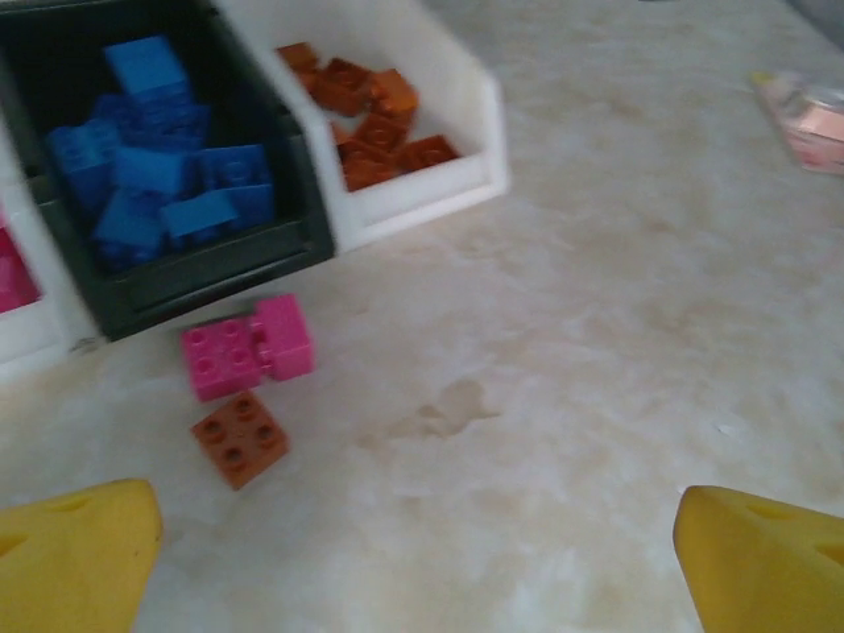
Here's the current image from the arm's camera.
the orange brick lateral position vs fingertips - left: 7.9 cm
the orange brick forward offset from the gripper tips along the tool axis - 11.5 cm
